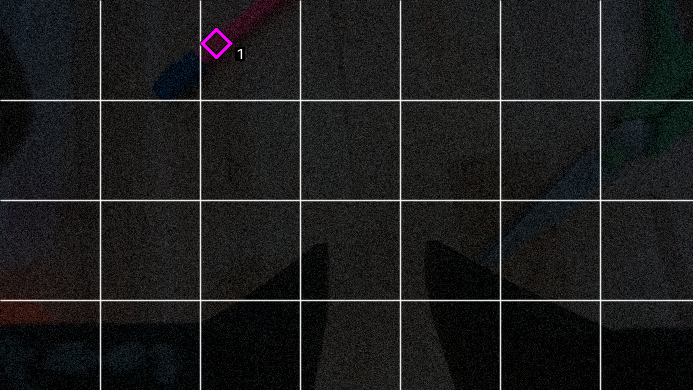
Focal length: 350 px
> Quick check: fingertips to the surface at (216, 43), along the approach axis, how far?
About 2.9 inches, forward only.
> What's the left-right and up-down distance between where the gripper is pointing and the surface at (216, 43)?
2.7 inches left and 2.6 inches up in the end effector's frame.
